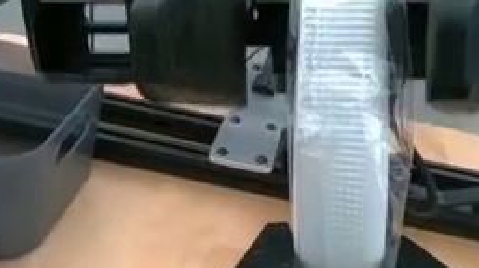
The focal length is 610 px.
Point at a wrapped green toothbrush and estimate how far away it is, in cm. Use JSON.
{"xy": [340, 136], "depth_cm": 8.1}
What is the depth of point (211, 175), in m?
0.468
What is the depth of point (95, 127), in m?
0.439
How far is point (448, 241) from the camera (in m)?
0.461
